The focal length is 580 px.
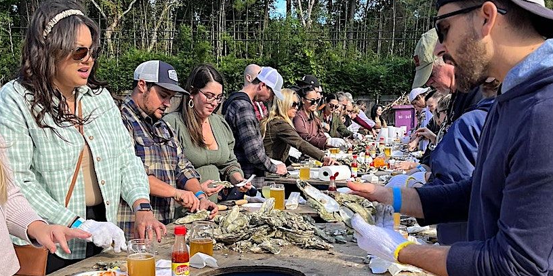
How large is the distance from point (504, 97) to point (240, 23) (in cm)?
2241

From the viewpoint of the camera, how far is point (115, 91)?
21.1 meters

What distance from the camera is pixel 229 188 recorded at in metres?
5.17

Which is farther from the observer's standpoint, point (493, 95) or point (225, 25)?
point (225, 25)

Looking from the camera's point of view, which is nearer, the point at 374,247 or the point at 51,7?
the point at 374,247

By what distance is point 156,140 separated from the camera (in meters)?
4.01

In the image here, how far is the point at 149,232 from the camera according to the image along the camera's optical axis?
2.89 metres

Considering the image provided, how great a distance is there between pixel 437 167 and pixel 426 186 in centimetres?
44

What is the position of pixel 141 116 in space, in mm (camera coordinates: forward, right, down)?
(4016, -928, -145)

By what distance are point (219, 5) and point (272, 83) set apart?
17786 millimetres

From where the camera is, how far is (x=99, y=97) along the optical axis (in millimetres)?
3172

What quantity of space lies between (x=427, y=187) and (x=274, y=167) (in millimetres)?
3736

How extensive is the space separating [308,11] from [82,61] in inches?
842

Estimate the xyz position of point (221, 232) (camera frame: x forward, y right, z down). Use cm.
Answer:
(315, -30, 51)

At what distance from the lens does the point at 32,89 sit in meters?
2.84

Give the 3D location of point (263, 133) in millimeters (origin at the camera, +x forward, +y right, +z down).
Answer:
(6960, -158, -57)

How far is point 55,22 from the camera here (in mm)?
2879

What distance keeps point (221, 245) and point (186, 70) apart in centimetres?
1836

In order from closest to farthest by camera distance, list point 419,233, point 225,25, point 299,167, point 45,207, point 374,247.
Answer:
1. point 374,247
2. point 45,207
3. point 419,233
4. point 299,167
5. point 225,25

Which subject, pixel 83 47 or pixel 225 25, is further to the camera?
pixel 225 25

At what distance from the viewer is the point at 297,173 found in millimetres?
6530

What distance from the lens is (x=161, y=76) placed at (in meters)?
4.08

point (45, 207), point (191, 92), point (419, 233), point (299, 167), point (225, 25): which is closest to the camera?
point (45, 207)
